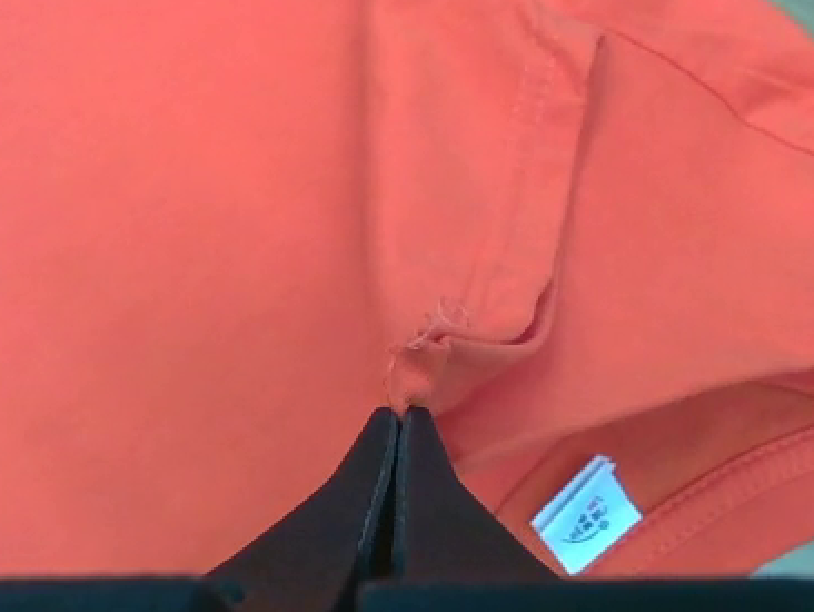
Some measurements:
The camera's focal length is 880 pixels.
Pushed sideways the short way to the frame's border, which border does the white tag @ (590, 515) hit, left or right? Right
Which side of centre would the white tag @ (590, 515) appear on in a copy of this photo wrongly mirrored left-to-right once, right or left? Left
